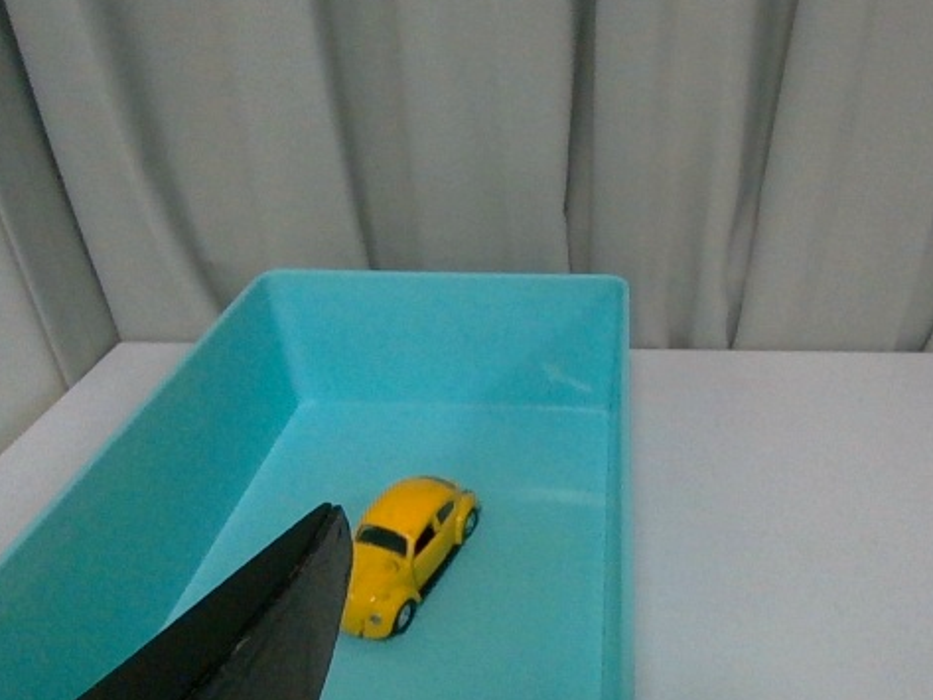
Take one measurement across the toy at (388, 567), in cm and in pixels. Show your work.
True size ≈ 8.3 cm
Endpoints: (346, 629), (447, 481)
Size in the image = √((447 - 346)² + (629 - 481)²) = 179 px
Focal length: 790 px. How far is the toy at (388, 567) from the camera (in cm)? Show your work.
Distance = focal length × true size / size in the image = 790 × 8.3 / 179 = 36.6 cm
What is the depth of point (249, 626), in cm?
7.5
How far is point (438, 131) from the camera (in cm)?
47.6
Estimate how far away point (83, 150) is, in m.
0.486
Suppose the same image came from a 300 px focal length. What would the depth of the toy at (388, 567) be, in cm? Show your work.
Distance = focal length × true size / size in the image = 300 × 8.3 / 179 = 13.9 cm
